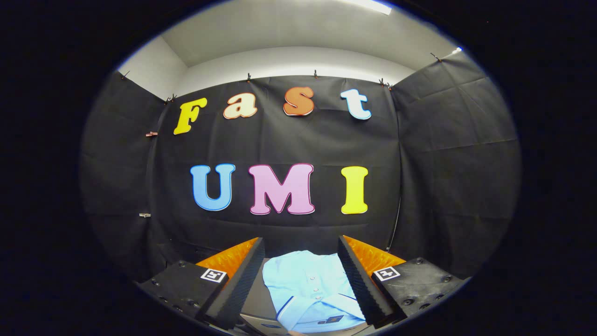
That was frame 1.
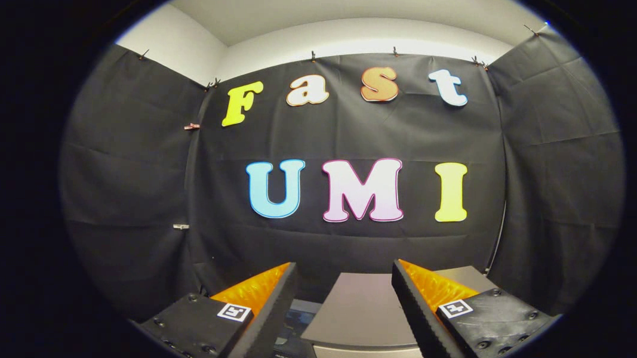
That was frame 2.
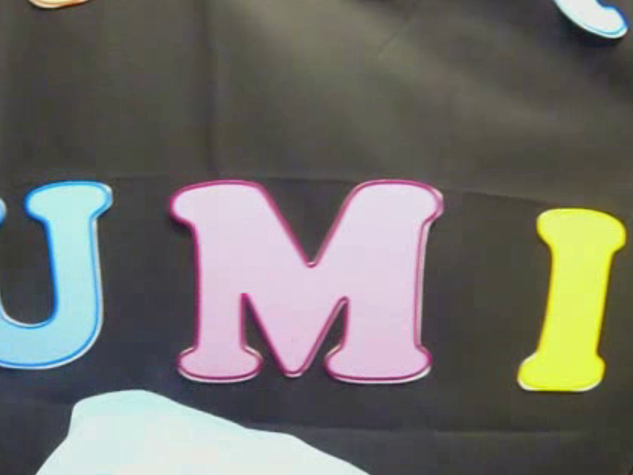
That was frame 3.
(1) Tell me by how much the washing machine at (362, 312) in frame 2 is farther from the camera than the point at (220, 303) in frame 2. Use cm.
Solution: 21
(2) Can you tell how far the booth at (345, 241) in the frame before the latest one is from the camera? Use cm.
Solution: 82
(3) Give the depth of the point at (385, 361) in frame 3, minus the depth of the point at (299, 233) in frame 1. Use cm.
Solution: -10
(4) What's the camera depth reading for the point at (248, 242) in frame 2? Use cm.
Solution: 96
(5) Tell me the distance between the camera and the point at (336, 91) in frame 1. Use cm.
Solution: 95
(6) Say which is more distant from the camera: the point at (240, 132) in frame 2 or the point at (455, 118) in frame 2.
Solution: point at (240, 132) in frame 2
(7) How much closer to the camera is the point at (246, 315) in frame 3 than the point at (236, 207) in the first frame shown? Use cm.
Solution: 13
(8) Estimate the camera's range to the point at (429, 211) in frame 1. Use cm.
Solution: 62
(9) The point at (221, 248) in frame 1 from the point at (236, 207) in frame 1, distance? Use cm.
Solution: 35
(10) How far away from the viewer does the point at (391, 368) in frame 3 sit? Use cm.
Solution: 69
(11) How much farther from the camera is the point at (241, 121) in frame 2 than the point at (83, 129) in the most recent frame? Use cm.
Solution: 44
